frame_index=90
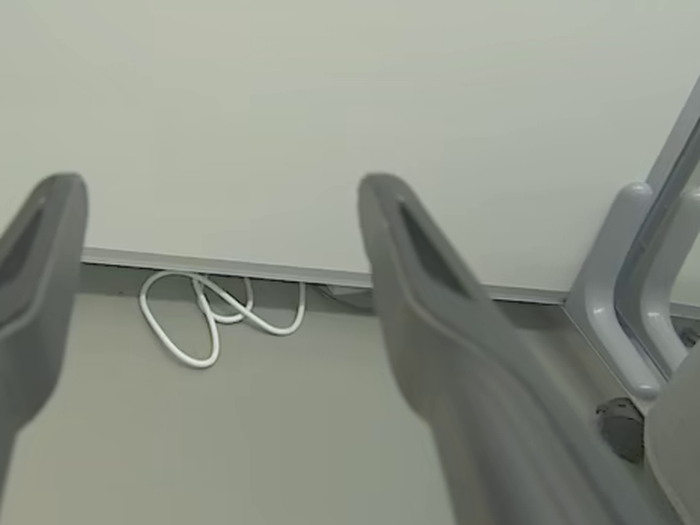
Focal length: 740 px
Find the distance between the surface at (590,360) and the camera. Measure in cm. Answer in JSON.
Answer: {"result_cm": 98.8}
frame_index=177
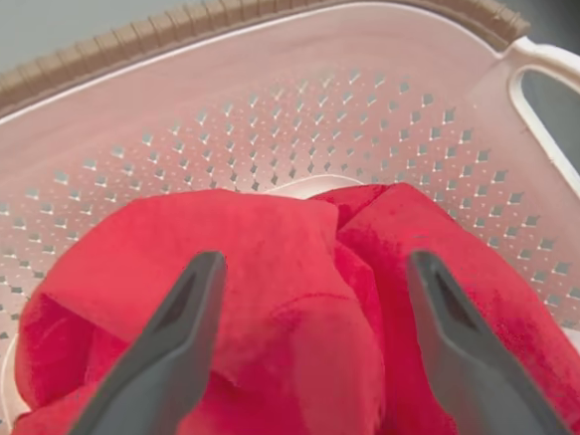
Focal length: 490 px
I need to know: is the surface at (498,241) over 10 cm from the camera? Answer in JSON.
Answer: {"result": true}
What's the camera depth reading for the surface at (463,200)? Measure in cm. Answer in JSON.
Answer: {"result_cm": 24.5}
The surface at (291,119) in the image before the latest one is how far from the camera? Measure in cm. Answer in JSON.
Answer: {"result_cm": 73.5}
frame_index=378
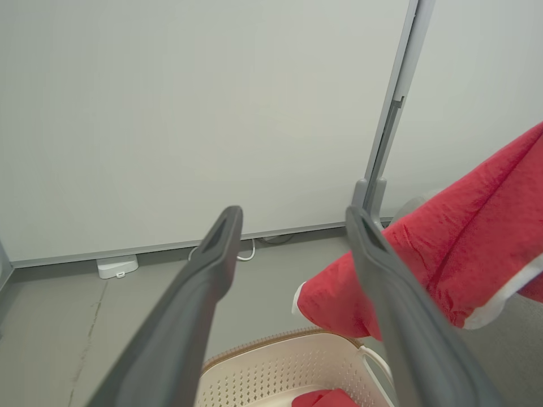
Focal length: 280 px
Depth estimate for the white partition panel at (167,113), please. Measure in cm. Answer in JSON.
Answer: {"result_cm": 61.3}
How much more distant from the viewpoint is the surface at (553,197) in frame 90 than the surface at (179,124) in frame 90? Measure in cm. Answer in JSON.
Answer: {"result_cm": 15.5}
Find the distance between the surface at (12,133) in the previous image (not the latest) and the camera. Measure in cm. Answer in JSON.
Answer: {"result_cm": 18.1}
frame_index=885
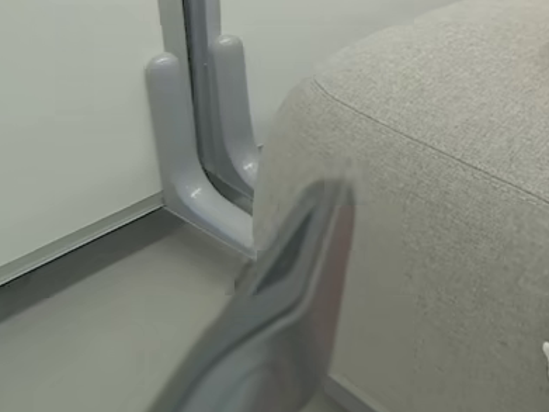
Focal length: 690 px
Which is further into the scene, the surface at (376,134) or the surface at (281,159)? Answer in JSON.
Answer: {"result": "surface at (281,159)"}
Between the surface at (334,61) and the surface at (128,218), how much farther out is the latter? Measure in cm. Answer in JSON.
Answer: {"result_cm": 31.2}
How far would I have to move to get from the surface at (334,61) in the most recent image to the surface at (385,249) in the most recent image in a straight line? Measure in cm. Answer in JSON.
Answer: {"result_cm": 16.3}
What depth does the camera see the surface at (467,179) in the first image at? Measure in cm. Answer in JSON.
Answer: {"result_cm": 82.6}
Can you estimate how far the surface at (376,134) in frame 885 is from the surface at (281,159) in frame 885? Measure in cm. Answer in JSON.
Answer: {"result_cm": 9.5}
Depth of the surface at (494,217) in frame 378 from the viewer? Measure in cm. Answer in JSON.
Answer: {"result_cm": 16.1}
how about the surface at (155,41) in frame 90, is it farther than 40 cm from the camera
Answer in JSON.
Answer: {"result": true}
